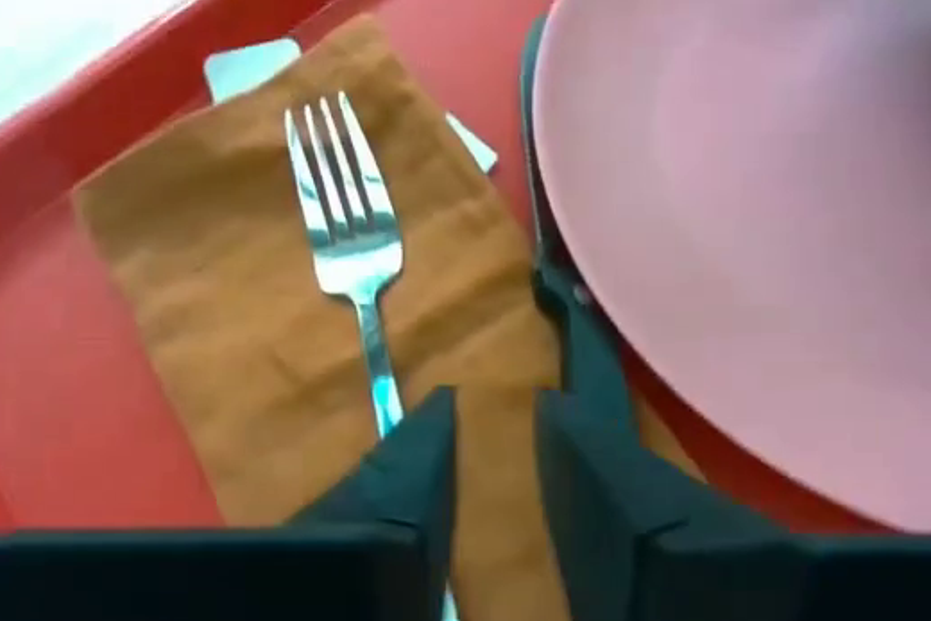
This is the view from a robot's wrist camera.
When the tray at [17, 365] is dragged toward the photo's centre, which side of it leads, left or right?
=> right
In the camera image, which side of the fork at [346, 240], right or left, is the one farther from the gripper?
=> left
